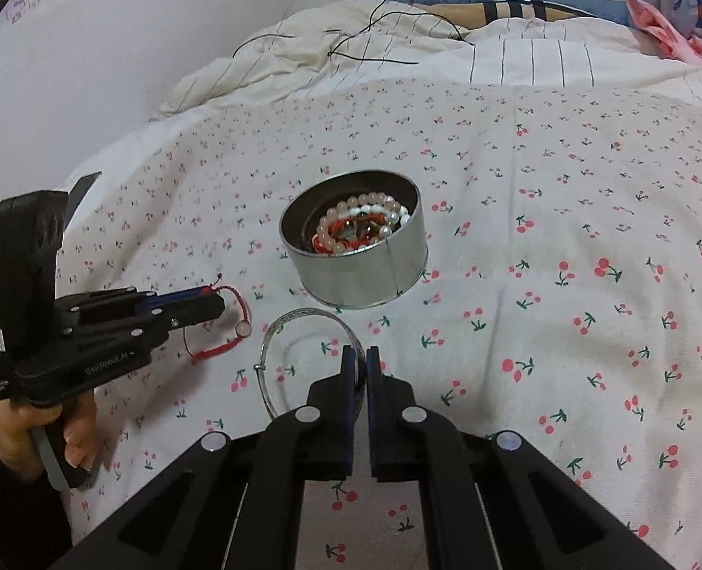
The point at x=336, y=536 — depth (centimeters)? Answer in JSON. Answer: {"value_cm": 10.6}
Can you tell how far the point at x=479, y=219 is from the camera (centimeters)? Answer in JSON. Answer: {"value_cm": 19.3}
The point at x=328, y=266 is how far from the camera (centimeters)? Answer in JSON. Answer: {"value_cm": 17.0}
